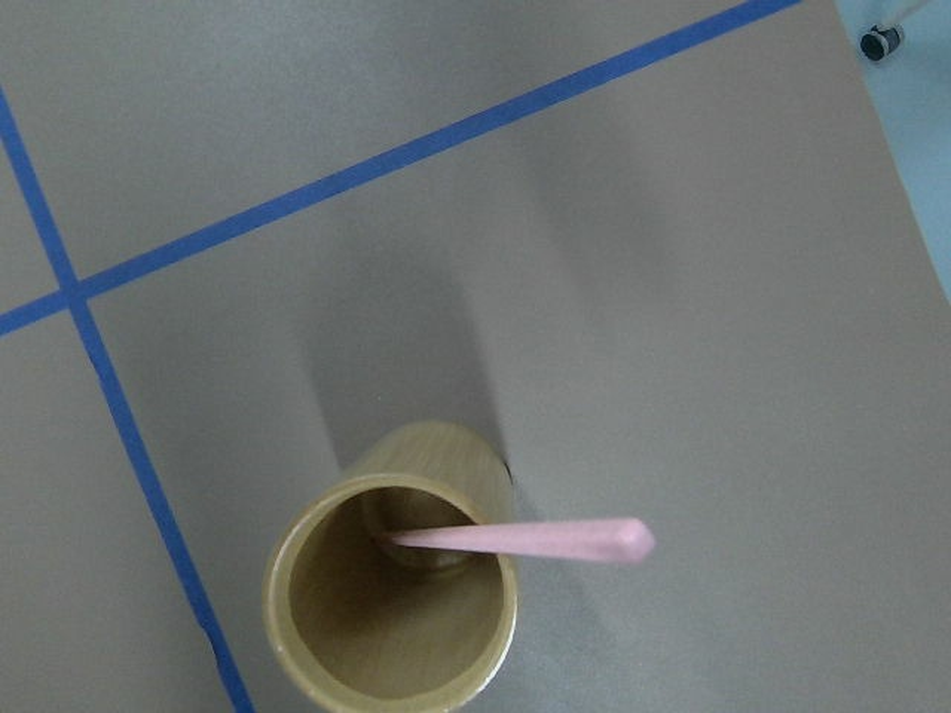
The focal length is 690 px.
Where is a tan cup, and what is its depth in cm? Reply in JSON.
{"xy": [378, 627], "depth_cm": 27.2}
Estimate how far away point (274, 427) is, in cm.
35.1
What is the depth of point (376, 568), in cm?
32.0
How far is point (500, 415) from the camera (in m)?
0.345
